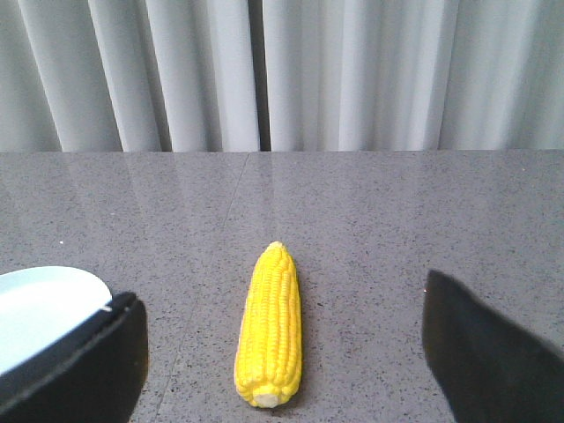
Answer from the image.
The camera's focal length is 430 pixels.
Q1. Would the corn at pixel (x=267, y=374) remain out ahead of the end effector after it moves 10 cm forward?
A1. yes

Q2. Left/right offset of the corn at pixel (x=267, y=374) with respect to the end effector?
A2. 12 mm to the left

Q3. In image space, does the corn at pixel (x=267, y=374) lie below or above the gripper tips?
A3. below

